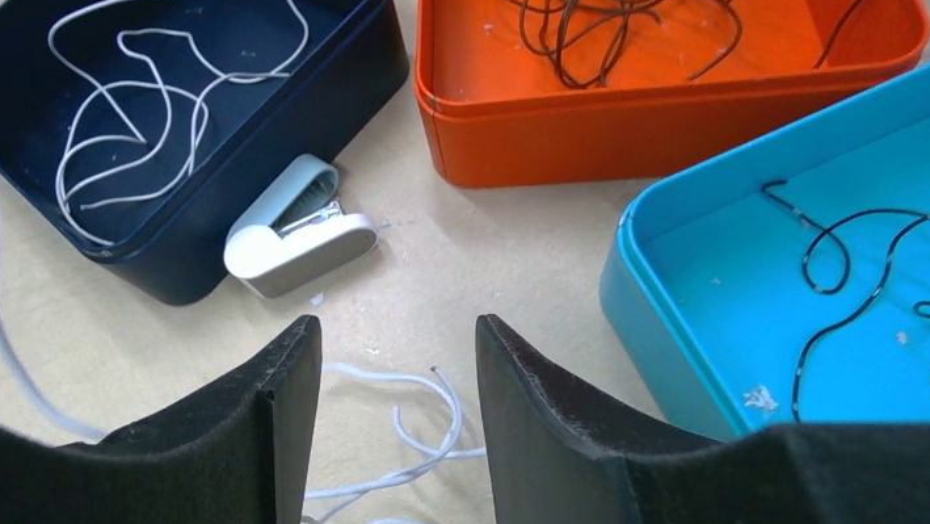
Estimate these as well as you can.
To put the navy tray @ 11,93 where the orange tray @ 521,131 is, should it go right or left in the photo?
Right.
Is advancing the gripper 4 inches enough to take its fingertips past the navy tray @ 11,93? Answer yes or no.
No.
